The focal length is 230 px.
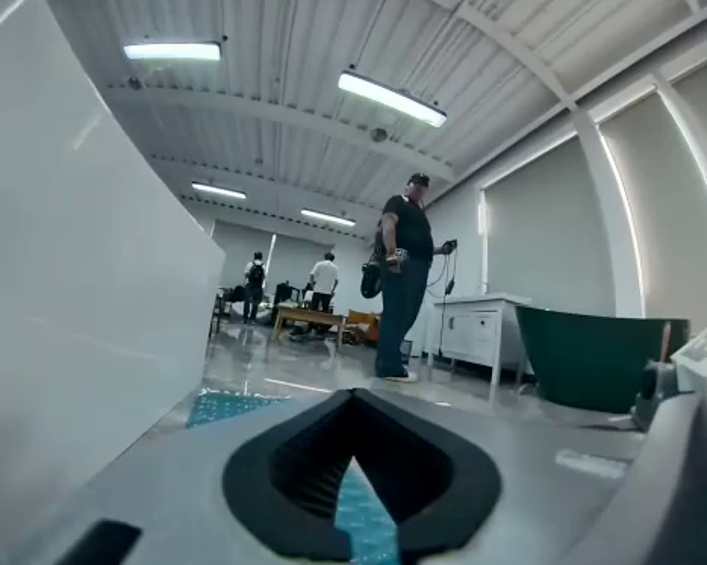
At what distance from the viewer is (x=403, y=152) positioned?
9.960ft

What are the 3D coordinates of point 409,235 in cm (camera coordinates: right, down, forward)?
(43.4, -36.3, 172.8)

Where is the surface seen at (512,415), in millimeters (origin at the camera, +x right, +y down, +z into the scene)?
(822, 685, 953)

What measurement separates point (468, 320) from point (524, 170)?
2126 mm

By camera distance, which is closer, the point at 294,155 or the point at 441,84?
the point at 441,84

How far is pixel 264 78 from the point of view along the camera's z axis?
2.049m

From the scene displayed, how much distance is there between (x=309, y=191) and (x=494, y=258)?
3688 mm

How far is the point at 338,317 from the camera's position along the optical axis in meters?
2.795

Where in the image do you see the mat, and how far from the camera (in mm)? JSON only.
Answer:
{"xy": [232, 406], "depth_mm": 678}

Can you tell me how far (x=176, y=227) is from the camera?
17.74 inches

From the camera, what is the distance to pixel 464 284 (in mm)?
3235

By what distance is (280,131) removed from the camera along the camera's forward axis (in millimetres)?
2964

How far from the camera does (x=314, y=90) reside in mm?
2244

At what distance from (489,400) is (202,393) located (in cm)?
154.4

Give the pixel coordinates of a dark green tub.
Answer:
(594,361)

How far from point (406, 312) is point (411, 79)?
2.500 meters

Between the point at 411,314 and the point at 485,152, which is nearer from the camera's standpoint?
the point at 411,314

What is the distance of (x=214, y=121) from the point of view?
8.857ft
